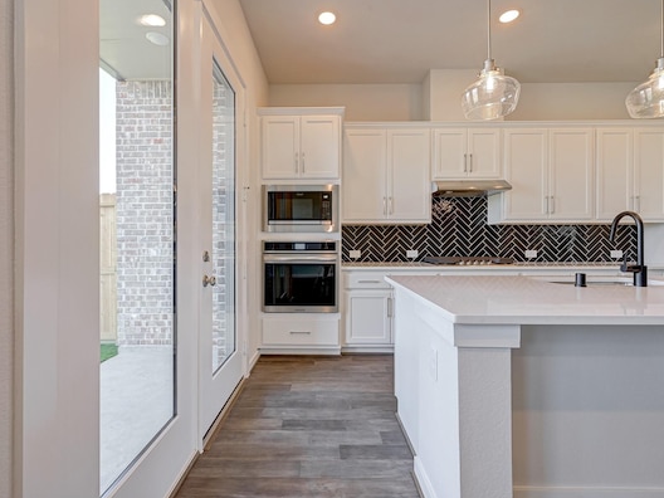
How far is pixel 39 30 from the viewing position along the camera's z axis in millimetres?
748

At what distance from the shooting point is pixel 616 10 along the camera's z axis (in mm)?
2891

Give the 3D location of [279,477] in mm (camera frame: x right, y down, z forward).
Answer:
(-249, 1072, 1685)

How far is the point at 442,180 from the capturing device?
3.76 metres

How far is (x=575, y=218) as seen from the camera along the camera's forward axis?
3.81 metres

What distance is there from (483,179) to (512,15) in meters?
1.44

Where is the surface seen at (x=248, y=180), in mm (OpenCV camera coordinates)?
(-726, -594, 3049)

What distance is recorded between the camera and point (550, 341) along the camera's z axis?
1360mm

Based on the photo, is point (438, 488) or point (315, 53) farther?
point (315, 53)

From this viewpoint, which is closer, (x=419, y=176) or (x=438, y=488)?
(x=438, y=488)

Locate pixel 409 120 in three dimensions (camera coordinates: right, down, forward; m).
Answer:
(0.90, -1.51, 4.18)

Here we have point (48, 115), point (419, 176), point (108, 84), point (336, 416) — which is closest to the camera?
point (48, 115)

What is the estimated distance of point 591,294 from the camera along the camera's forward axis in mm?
1452

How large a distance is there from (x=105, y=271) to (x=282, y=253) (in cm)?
232

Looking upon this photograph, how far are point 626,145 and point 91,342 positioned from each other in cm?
485

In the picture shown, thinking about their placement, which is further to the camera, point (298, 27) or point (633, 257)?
point (633, 257)

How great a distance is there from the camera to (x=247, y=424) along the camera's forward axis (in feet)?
7.07

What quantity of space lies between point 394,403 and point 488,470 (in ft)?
4.65

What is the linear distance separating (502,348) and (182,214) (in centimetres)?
140

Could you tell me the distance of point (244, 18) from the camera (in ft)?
9.38

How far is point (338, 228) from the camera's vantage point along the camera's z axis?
11.5 feet

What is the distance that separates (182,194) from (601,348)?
1.84 m

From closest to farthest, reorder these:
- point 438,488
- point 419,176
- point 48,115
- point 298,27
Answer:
1. point 48,115
2. point 438,488
3. point 298,27
4. point 419,176
